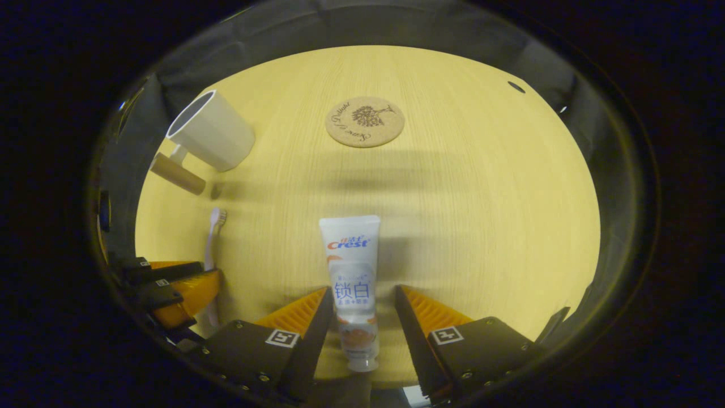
Question: Give me the range from the camera to the toothpaste at (x=351, y=272). I need it in cm.
Answer: Somewhere near 13.6 centimetres.

Question: Along the viewing direction, how far away is point (x=497, y=214), in cm?
Answer: Somewhere near 15.2 centimetres.

Question: So is point (x=318, y=234) further from the camera than 7.4 centimetres, would you say? (yes/no)
Answer: yes

Question: Checking: how far is point (x=351, y=174) from my camera right now, in cm?
Answer: Maybe 17.0 centimetres.

Question: How much is the distance from the toothpaste at (x=351, y=272) to point (x=497, y=214), in cm?
Answer: That's roughly 15.8 centimetres.

